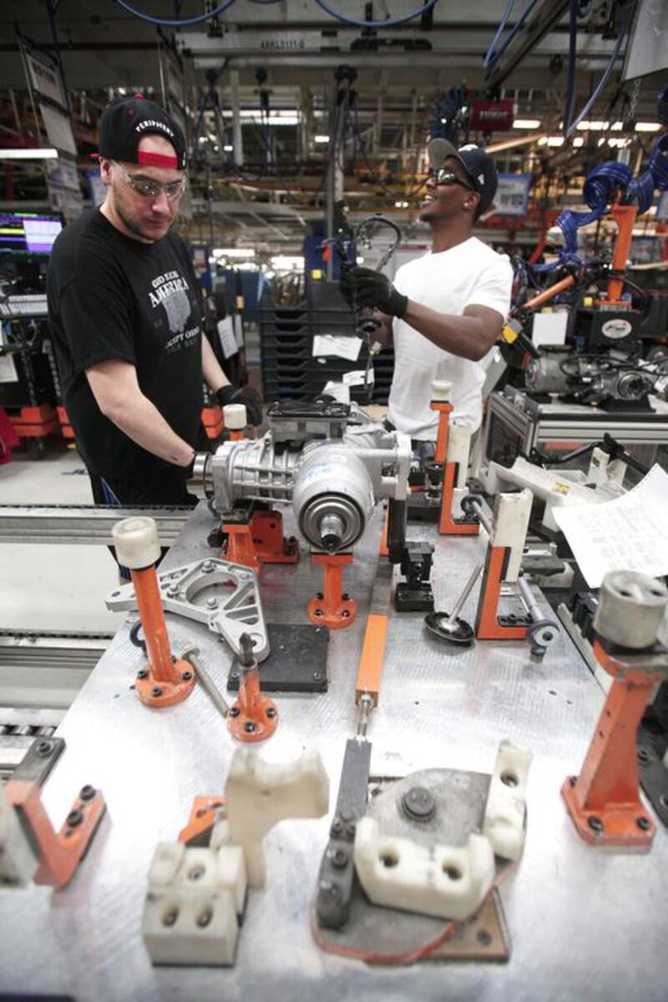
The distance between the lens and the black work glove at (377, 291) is 138.3 centimeters.
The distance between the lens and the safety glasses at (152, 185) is 128.2 centimeters.
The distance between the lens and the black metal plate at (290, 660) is 91.4 centimeters.
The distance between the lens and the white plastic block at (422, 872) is 58.6 centimeters.
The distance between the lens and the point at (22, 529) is 138.2 centimeters.
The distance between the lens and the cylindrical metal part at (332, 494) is 85.6 centimeters.
